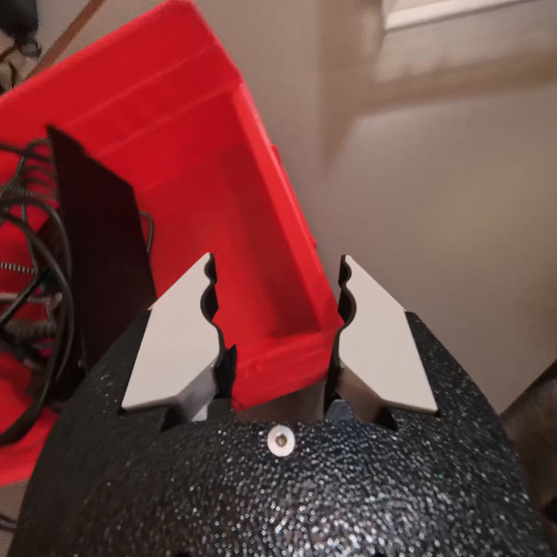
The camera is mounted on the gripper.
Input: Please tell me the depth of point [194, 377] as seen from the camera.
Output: Approximately 7 centimeters
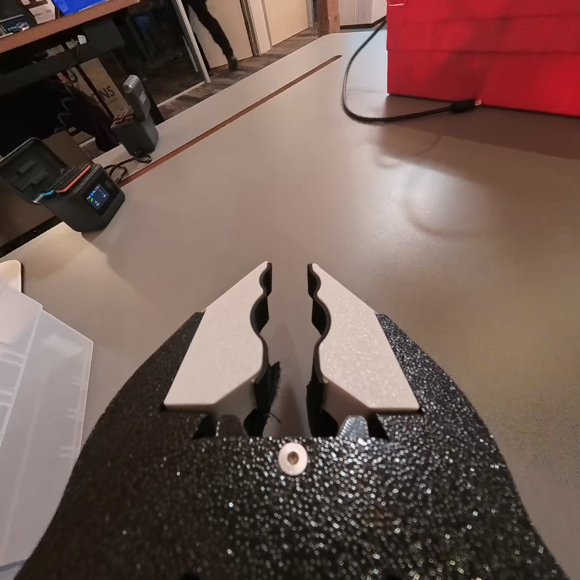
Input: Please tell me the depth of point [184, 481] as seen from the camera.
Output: Approximately 5 centimeters
